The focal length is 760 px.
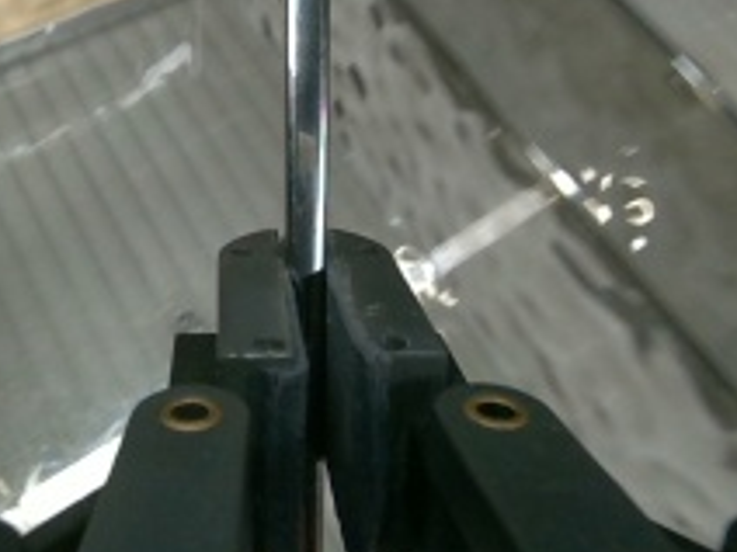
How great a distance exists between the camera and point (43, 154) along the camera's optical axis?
23.0 cm

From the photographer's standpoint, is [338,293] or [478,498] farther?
[338,293]

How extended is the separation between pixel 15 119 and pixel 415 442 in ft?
0.683

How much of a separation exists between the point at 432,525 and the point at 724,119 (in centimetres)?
14.5

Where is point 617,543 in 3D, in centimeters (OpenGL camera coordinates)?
(1.8, -1.9, -5.9)

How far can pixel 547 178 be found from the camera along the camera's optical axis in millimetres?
252

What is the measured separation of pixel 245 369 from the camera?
79mm

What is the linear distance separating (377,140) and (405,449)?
0.159 meters

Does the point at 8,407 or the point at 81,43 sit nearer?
the point at 8,407

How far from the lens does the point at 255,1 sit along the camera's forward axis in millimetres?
256

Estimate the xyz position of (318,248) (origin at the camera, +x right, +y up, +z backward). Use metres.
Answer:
(-0.007, 0.004, -0.100)

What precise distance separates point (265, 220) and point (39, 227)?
0.232ft

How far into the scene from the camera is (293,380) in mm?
79

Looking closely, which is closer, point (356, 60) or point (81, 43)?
point (356, 60)

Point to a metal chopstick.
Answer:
[304,46]

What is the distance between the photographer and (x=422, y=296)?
0.766 feet

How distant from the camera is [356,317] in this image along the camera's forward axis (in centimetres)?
8.6

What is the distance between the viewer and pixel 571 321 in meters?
0.242
